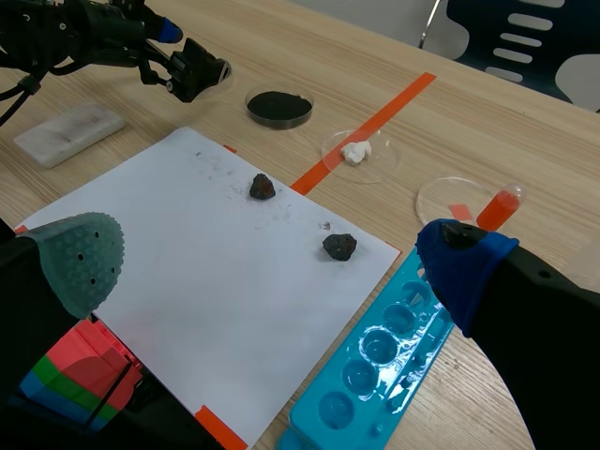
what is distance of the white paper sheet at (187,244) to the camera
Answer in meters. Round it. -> 0.34 meters
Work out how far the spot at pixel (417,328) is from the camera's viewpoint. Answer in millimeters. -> 248 millimeters
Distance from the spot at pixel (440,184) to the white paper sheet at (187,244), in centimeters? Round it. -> 27 centimeters
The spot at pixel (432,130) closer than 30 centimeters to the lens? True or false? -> false
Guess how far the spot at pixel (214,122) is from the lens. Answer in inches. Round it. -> 18 inches
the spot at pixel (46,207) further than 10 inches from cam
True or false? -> true
